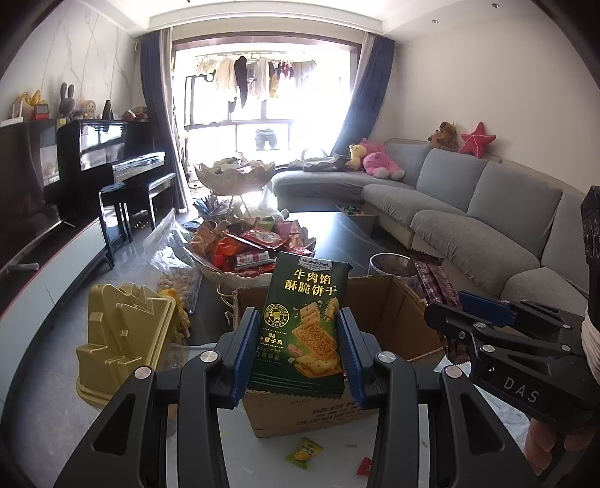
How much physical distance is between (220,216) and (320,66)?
326.5 cm

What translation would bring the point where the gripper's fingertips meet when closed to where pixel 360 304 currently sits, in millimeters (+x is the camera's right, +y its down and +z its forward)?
(97, 40, 206)

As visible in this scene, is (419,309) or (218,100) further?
(218,100)

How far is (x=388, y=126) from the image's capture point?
247.7 centimetres

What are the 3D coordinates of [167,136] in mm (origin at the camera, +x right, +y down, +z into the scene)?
(-1411, -1287, 1978)

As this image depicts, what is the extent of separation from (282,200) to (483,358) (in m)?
1.904

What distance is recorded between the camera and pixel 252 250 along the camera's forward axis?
0.487 metres

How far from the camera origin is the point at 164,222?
0.460m

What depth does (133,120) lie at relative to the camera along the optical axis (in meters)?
1.613

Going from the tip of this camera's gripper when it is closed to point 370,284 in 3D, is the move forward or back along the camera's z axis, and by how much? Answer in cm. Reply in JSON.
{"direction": "forward", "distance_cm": 19.2}

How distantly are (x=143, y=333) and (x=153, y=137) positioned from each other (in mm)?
2636

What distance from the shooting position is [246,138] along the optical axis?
3.665 meters

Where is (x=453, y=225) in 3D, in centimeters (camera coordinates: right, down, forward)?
(79.6, -15.0, 97.6)

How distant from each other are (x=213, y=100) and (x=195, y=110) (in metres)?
0.406

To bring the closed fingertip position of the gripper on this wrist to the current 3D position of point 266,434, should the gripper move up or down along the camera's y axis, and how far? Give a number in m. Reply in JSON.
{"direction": "down", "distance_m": 0.191}

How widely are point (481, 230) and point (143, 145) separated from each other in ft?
10.075

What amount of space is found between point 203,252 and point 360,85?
2.764 m

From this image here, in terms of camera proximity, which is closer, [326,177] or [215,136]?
[326,177]

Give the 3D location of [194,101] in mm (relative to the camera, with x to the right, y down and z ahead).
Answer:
(-1798, -2688, 3083)

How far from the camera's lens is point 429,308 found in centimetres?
13.3

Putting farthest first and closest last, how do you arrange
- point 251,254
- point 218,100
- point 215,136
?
1. point 215,136
2. point 218,100
3. point 251,254

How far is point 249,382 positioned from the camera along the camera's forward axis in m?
0.098

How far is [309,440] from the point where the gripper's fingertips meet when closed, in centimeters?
23.6

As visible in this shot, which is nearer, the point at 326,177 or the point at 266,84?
the point at 326,177

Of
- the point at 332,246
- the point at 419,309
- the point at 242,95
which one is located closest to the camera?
the point at 419,309

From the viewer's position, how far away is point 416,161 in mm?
1934

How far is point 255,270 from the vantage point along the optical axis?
1.484 feet
